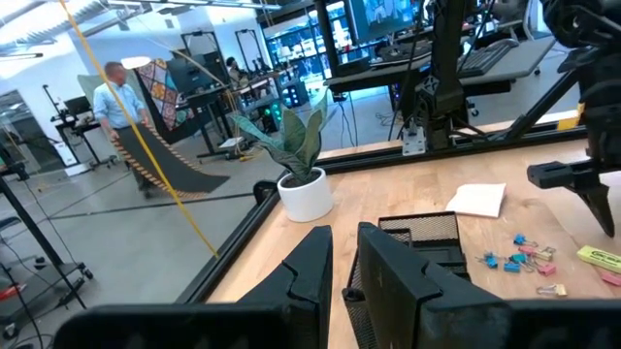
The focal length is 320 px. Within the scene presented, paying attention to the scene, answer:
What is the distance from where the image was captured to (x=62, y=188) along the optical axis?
502.3 cm

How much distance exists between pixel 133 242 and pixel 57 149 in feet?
11.921

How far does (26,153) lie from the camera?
4884 mm

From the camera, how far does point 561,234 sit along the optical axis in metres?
0.390

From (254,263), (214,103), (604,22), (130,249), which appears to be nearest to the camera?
(604,22)

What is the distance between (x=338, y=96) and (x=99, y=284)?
7.215 ft

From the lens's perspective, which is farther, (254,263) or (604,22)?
(254,263)

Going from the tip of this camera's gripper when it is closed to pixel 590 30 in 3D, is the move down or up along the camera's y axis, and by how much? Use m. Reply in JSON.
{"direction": "up", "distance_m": 0.169}

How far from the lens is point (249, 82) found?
4.686 m

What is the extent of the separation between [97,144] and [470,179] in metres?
6.334

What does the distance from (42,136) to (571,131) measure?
6526 mm

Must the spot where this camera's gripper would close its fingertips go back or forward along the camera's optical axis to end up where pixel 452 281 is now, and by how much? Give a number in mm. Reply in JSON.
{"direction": "back", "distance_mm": 45}

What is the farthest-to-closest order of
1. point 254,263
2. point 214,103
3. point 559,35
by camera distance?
point 214,103
point 254,263
point 559,35

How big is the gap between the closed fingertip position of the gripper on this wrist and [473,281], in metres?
0.324

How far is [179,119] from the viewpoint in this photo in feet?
15.601

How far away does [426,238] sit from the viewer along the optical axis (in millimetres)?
422

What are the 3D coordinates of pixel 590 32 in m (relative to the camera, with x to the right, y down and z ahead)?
(0.282, -0.148, 0.316)

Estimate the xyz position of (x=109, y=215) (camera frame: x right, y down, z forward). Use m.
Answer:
(-2.390, 0.442, 3.655)

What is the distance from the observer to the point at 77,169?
5301mm

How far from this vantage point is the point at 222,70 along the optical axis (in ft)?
14.801

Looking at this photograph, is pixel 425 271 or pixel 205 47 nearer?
pixel 425 271

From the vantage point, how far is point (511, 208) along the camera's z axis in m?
0.463

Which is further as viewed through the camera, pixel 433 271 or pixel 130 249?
pixel 130 249

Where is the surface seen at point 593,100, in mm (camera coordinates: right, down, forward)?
(303, -84, 336)

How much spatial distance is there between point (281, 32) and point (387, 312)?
527.3 cm

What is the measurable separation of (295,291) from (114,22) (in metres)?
5.909

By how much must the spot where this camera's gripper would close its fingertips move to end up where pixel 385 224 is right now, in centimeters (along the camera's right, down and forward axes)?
(9.0, 4.5, 32.2)
